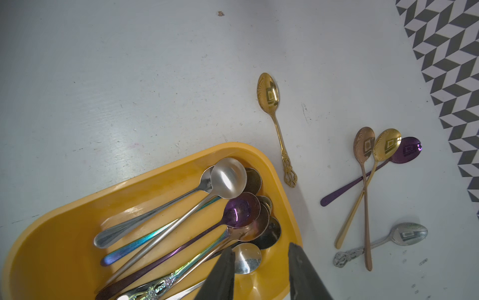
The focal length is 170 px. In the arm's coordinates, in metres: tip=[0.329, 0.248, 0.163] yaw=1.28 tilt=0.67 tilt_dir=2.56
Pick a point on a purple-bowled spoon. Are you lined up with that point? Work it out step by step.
Purple-bowled spoon: pixel (239, 210)
Spot straight below the gripper: (230, 217)
Error right in the image ~ 0.011 m
Error up in the image ~ 0.009 m
Image right, in the arm's axes = (cos(yaw), sin(yaw)) = (cos(1.28), sin(1.28)) = (0.287, 0.958)
Image up, in the arm's axes = (-sin(yaw), cos(yaw)) = (-0.958, 0.287)
Move = error right * image right + error up * image up = 0.011 * (0.287, 0.958) + 0.009 * (-0.958, 0.287) = (-0.005, 0.013) m
Goal = tip + move = (0.329, 0.248) + (-0.005, 0.013) = (0.324, 0.261) m
Distance to move = sqrt((-0.005)**2 + 0.013**2) = 0.014 m
Lined up (within 0.02 m)? 0.014 < 0.02, so yes
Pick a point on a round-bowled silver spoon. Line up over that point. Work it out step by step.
Round-bowled silver spoon: pixel (228, 178)
Spot straight below the gripper: (230, 217)
Error right in the image ~ -0.005 m
Error up in the image ~ 0.044 m
Image right, in the arm's axes = (cos(yaw), sin(yaw)) = (cos(1.28), sin(1.28)) = (0.287, 0.958)
Image up, in the arm's axes = (-sin(yaw), cos(yaw)) = (-0.958, 0.287)
Move = error right * image right + error up * image up = -0.005 * (0.287, 0.958) + 0.044 * (-0.958, 0.287) = (-0.044, 0.008) m
Goal = tip + move = (0.329, 0.248) + (-0.044, 0.008) = (0.285, 0.256) m
Distance to move = sqrt((-0.044)**2 + 0.008**2) = 0.045 m
Lined up before moving (within 0.02 m)? 0.045 >= 0.02, so no
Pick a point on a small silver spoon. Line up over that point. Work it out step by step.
Small silver spoon: pixel (247, 257)
Spot straight below the gripper: (230, 217)
Error right in the image ~ 0.025 m
Error up in the image ~ -0.048 m
Image right, in the arm's axes = (cos(yaw), sin(yaw)) = (cos(1.28), sin(1.28)) = (0.287, 0.958)
Image up, in the arm's axes = (-sin(yaw), cos(yaw)) = (-0.958, 0.287)
Move = error right * image right + error up * image up = 0.025 * (0.287, 0.958) + (-0.048) * (-0.958, 0.287) = (0.053, 0.010) m
Goal = tip + move = (0.329, 0.248) + (0.053, 0.010) = (0.382, 0.258) m
Distance to move = sqrt(0.053**2 + 0.010**2) = 0.054 m
Lined up before moving (within 0.02 m)? 0.054 >= 0.02, so no
